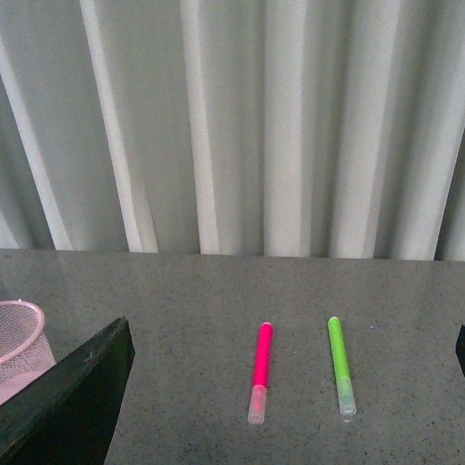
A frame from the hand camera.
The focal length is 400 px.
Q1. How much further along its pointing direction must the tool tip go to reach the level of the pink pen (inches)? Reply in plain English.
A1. Projected onto the approach axis, the distance from the fingertips to the pink pen comes to 9.6 in.

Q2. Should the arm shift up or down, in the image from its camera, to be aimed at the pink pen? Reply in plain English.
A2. Going by the hand-eye camera, the hand must shift toward the pink pen down.

